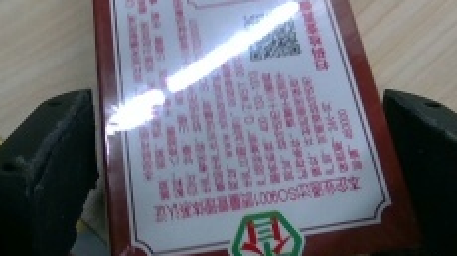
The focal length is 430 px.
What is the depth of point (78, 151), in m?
0.083
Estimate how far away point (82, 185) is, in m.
0.084
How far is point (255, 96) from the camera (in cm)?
8.2
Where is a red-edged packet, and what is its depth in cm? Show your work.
Location: (261, 219)
Opposite edges: (100, 92), (366, 61)
Apparent size = √((366 - 100)² + (92 - 61)²) = 268 px
Actual size ≈ 5.6 cm
Depth = focal length · actual size / apparent size = 430 · 5.6 / 268 = 9.0 cm
